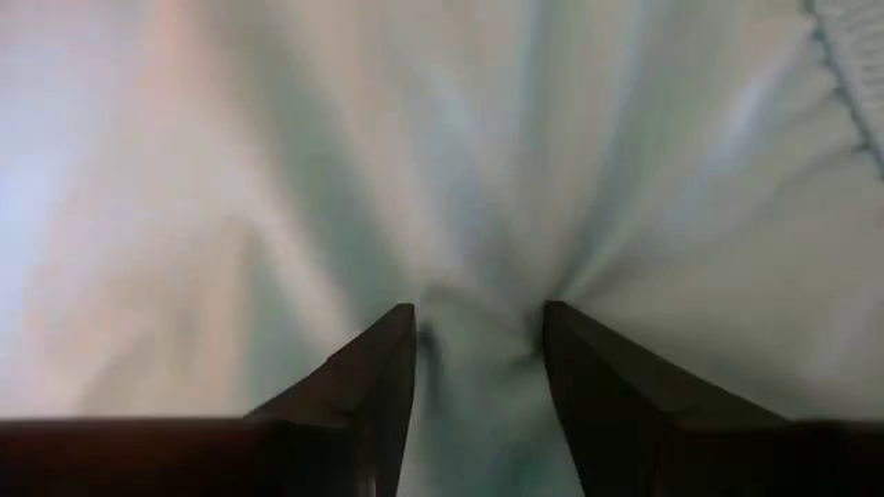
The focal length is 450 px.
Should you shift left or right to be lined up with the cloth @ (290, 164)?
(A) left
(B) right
(A)
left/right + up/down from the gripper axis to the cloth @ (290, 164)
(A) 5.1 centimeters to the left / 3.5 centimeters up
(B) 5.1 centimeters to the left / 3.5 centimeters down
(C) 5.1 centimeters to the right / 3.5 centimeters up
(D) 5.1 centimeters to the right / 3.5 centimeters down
(A)
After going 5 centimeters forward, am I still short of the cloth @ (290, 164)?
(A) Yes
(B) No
(B)
